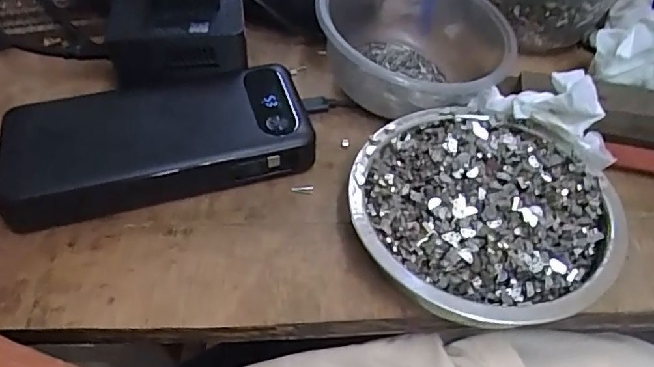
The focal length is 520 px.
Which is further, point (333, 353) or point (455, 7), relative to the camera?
point (455, 7)

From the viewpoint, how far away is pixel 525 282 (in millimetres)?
225

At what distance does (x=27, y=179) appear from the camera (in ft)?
0.803

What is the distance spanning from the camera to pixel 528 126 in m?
0.270

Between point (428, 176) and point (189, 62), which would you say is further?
point (189, 62)

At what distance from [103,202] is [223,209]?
0.058 metres

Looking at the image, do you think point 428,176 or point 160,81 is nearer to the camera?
point 428,176

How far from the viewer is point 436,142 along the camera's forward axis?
26.8cm

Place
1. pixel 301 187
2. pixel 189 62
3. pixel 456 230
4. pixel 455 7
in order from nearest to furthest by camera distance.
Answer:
pixel 456 230, pixel 301 187, pixel 189 62, pixel 455 7

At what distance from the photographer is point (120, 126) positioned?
0.271 metres

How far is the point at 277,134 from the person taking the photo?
26.8 centimetres

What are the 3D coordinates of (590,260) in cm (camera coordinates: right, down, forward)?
(11.6, 3.4, 22.7)

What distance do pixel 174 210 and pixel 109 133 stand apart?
54 mm

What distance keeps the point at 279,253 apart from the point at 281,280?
15 millimetres

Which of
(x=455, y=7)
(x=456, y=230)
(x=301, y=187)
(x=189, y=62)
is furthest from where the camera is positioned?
(x=455, y=7)

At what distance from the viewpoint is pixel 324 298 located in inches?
9.17

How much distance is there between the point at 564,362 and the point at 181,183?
208mm

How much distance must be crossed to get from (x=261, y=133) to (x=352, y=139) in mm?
59

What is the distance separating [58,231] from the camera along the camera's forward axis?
25.3cm

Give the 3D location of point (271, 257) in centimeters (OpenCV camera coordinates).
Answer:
(-2.6, 3.5, 24.6)

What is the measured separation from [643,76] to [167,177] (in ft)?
0.872

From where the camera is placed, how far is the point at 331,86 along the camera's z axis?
0.314 meters

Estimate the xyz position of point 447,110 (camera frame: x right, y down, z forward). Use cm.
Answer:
(6.5, -3.9, 27.8)
